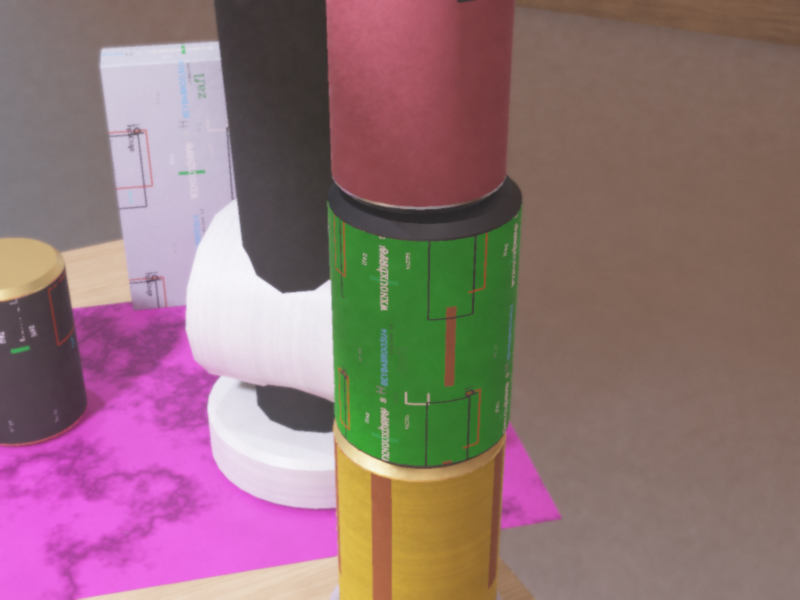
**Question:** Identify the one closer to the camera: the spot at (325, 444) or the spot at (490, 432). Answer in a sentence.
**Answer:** The nearer one is the spot at (490, 432).

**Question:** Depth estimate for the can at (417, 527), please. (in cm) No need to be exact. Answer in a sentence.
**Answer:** It's roughly 48 cm from the lens.

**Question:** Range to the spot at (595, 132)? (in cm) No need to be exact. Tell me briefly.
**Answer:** Approximately 294 cm.

